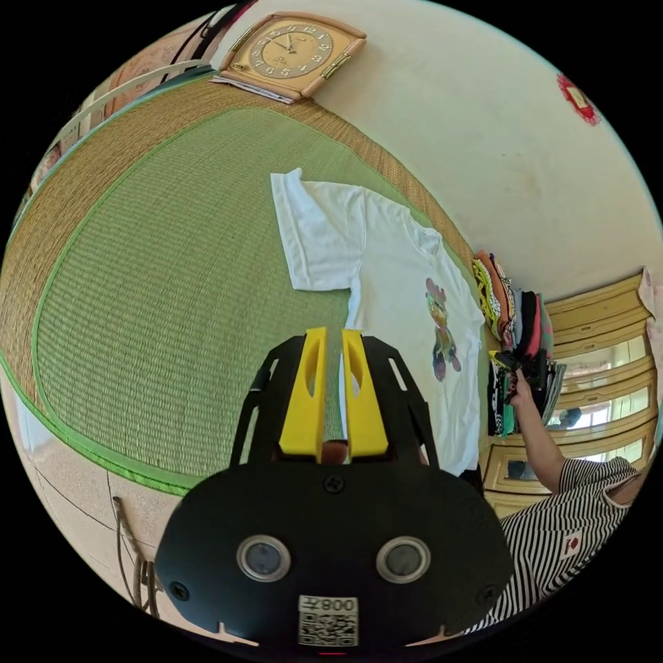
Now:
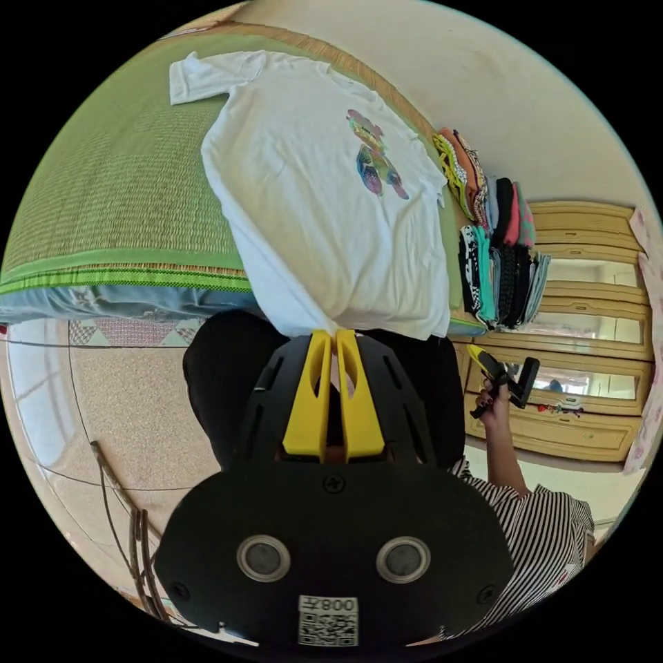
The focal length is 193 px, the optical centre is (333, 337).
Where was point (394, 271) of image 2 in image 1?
[445, 441]
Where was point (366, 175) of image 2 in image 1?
[436, 365]
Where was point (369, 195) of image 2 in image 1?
[437, 384]
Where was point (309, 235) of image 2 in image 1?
hidden
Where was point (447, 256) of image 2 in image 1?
[481, 401]
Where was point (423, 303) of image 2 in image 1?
[460, 453]
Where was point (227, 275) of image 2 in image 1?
hidden
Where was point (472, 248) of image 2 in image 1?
[499, 378]
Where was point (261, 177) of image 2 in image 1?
hidden
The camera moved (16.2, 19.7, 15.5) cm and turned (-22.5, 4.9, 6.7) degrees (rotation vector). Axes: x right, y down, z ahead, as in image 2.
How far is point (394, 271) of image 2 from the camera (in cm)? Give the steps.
Match in image 1: (445, 441)
Lens distortion: too large to triangulate
Estimated depth ≈ 38.1 cm
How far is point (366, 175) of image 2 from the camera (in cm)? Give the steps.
Match in image 1: (436, 365)
Lens distortion: too large to triangulate
Estimated depth ≈ 32.2 cm
